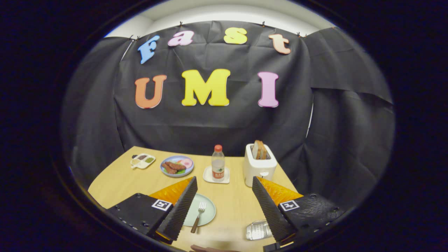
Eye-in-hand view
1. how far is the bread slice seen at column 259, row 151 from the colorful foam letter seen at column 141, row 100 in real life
Somewhere around 100.0 cm.
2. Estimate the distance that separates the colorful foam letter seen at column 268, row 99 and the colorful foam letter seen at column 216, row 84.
My estimate is 39.5 cm.
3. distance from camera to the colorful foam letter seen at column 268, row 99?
Looks like 76.2 cm.
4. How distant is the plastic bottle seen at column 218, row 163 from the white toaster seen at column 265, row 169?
Straight line: 19.9 cm.
